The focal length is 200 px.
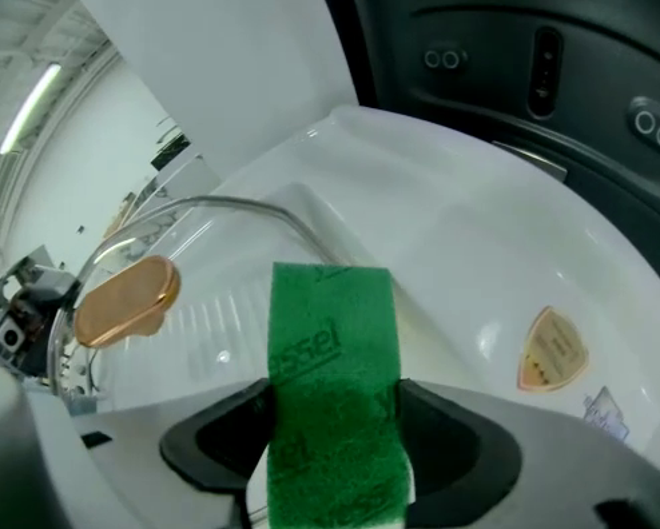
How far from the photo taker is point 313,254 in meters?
0.214

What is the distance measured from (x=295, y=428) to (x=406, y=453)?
5.2 cm

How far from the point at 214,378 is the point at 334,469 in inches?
6.21

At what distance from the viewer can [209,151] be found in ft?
0.765

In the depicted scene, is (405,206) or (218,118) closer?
(405,206)

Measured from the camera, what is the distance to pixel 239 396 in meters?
0.066

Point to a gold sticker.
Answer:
(555, 346)

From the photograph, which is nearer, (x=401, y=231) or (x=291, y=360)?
(x=291, y=360)

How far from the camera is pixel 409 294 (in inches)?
4.39

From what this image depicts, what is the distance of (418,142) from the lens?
150mm

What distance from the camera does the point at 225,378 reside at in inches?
6.43

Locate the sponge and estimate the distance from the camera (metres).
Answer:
(333, 388), 0.082 metres

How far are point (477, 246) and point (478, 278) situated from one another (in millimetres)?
21

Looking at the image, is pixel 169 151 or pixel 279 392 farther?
pixel 169 151

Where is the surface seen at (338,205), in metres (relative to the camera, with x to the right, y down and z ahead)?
(0.008, -0.052, 0.174)

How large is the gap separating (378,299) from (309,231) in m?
0.148

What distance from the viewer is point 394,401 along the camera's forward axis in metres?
0.079

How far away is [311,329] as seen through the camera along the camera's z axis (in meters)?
0.094

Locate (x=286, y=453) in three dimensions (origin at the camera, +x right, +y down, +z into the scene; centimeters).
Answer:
(-2.0, 8.2, 6.6)

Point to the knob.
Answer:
(124, 299)
